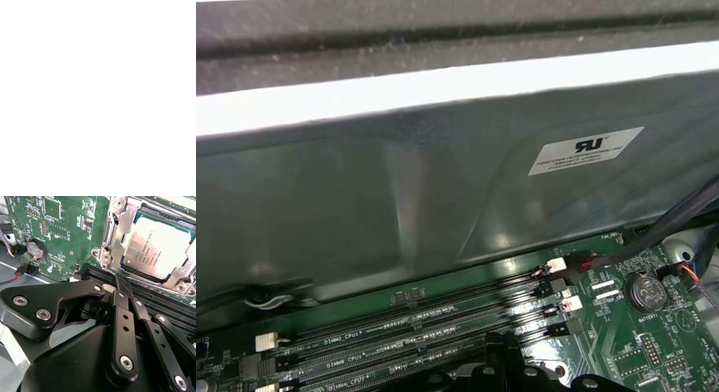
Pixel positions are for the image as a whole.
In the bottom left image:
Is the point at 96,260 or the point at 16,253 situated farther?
the point at 16,253

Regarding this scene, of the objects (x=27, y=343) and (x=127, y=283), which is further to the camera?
(x=127, y=283)

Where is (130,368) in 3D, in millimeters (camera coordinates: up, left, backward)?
(-30, -13, -63)

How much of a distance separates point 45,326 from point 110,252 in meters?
0.092

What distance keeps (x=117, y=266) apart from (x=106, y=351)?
0.089m

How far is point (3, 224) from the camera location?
0.198 m

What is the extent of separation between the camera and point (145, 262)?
0.129 metres

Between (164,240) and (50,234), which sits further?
(50,234)

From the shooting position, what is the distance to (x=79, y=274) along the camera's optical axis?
15.5 centimetres

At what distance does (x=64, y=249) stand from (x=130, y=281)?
2.91 inches

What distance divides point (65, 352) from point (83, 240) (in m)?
0.111

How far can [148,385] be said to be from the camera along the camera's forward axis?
0.218 ft

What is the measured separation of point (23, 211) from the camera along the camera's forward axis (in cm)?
15.4

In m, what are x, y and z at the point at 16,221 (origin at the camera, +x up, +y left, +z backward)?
(0.074, 0.082, -0.167)

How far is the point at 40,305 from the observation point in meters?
0.078

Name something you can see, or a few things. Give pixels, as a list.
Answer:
- thin wire locking lever (106,236)

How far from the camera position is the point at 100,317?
0.362 ft

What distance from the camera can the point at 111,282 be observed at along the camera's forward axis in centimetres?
15.3
